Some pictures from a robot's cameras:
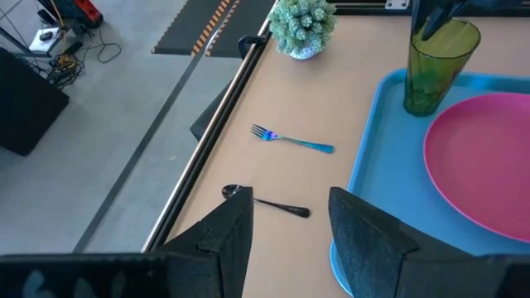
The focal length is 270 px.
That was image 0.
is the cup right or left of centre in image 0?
right
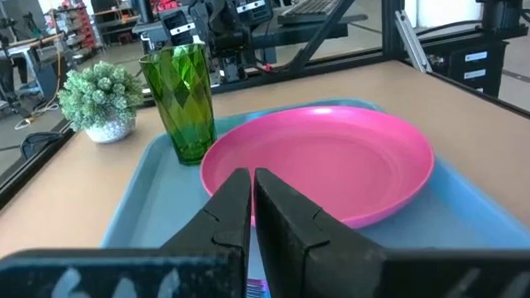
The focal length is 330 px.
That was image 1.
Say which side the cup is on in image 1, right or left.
left
